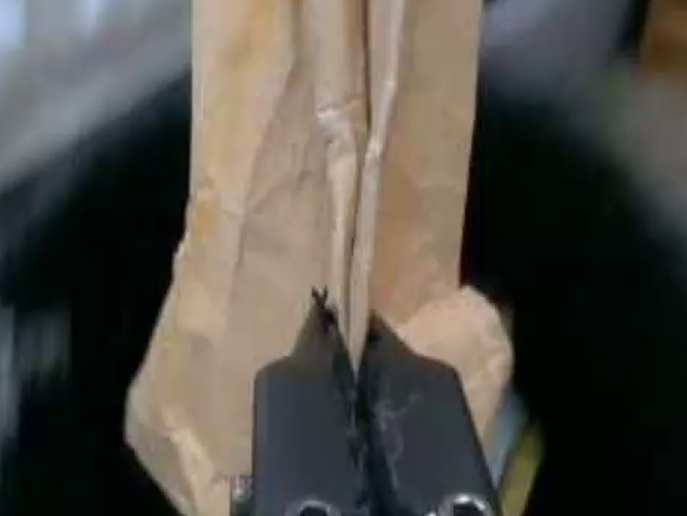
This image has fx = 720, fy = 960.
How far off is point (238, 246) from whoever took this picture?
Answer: Approx. 158 mm
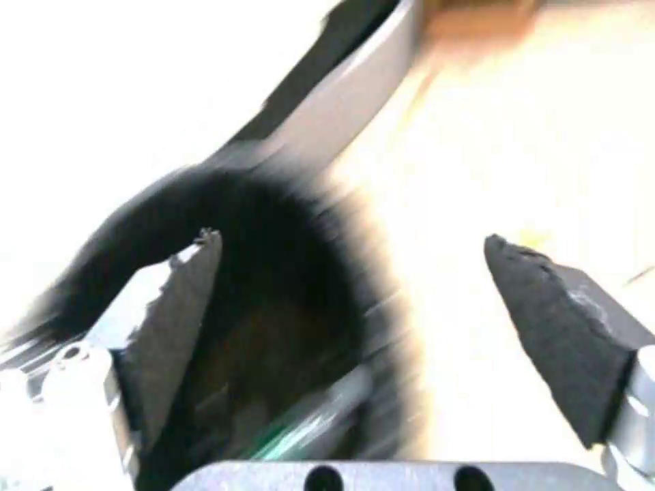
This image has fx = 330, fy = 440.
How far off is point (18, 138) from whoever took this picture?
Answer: Approx. 446 mm
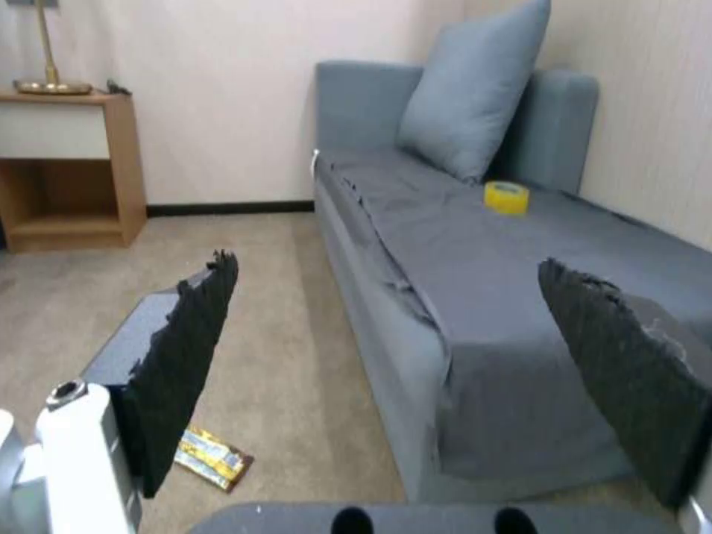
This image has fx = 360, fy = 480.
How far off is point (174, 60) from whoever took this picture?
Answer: Approx. 1659 mm
